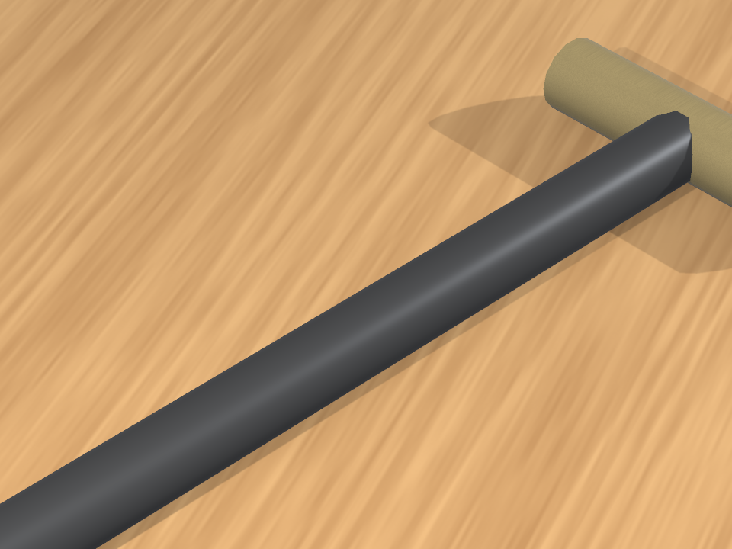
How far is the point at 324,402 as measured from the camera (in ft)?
2.491

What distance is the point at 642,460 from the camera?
2.470 ft

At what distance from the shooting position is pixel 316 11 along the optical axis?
94.9 cm

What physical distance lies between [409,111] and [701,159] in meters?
0.112

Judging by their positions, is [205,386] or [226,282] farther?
[226,282]

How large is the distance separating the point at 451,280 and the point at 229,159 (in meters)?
0.124

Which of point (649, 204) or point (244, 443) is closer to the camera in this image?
point (244, 443)

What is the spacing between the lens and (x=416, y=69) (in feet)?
3.012

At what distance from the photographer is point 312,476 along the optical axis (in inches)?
29.47

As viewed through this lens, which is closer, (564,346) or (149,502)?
(149,502)

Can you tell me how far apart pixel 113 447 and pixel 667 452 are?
16.4 centimetres

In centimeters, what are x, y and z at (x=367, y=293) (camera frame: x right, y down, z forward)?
(0.1, 0.6, 77.6)

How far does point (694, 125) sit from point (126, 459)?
23.9 centimetres

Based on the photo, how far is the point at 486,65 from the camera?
3.017 ft

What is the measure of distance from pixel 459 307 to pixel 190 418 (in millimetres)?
101

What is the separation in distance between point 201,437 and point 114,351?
0.246ft

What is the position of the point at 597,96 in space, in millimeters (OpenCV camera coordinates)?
(79, -60, 868)

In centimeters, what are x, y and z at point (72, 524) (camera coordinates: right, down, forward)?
(-8.1, 6.9, 70.4)

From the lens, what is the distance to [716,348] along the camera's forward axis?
0.793m

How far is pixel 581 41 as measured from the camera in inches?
34.76

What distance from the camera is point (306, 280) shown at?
0.822m
